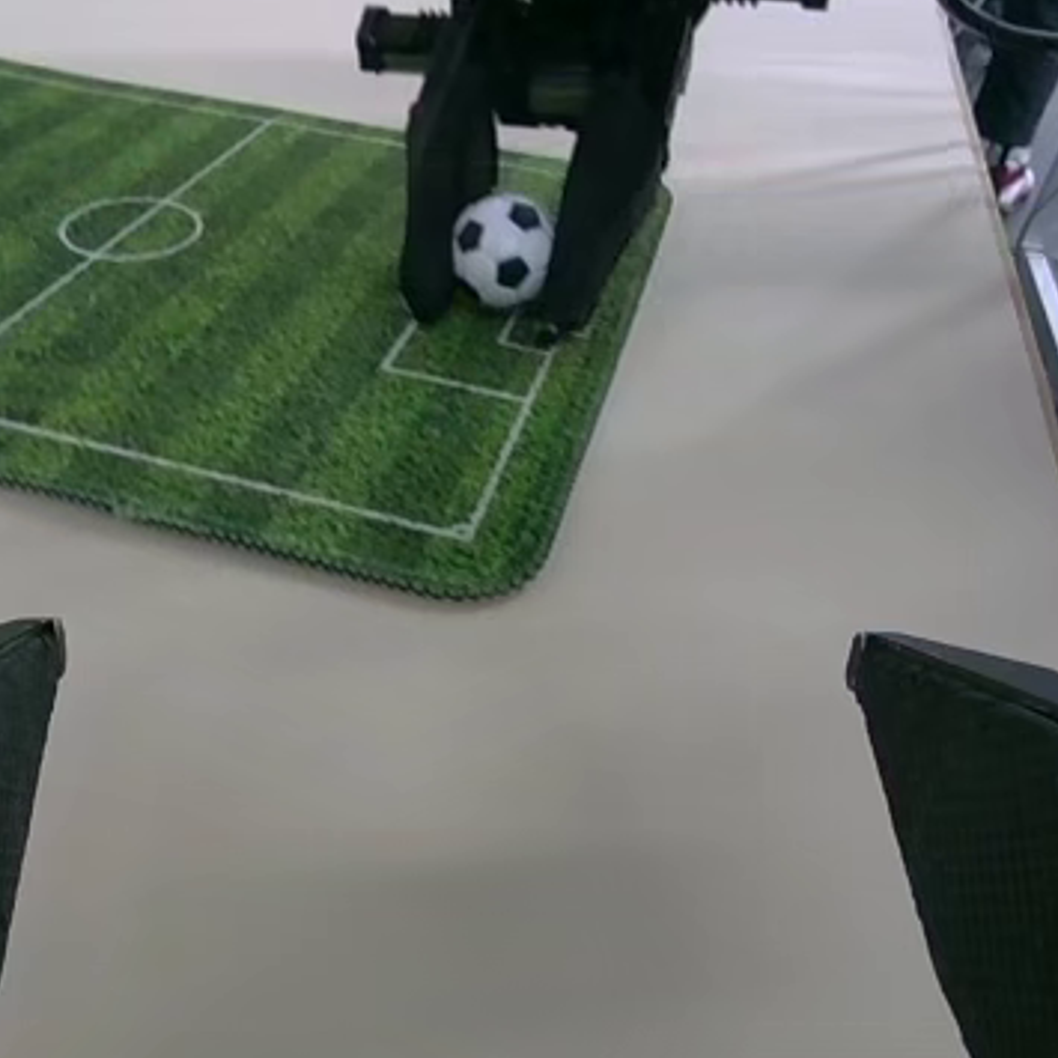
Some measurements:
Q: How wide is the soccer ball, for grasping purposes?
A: 0.018m
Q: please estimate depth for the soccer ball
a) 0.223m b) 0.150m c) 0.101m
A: a
